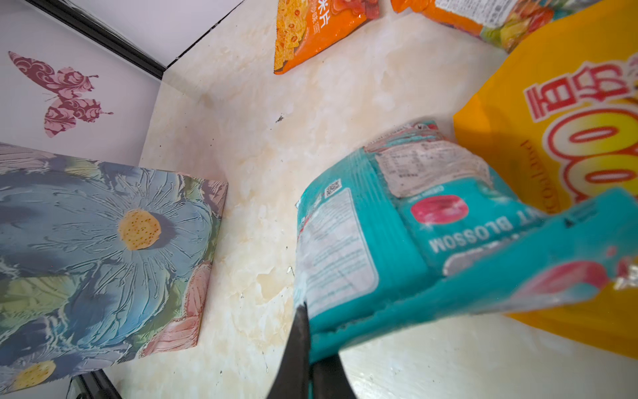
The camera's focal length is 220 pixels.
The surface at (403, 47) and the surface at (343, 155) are 11 centimeters apart.
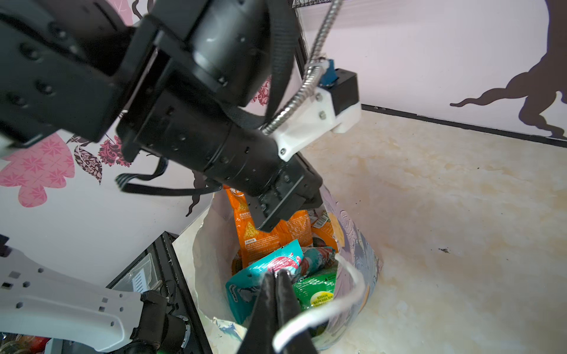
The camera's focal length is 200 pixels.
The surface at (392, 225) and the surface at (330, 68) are 35 centimeters apart.
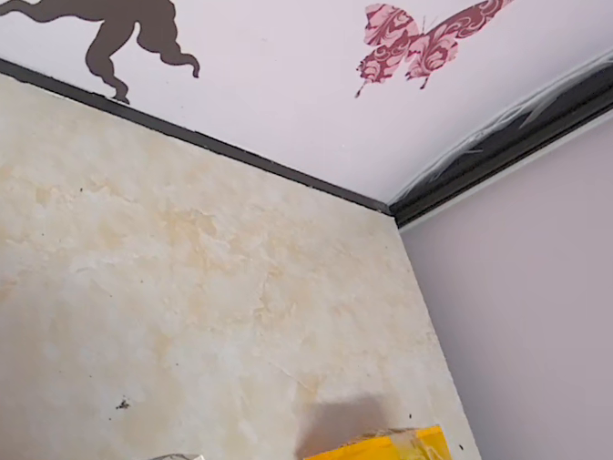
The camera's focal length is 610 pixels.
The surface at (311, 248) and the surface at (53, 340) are 41 centimeters apart.
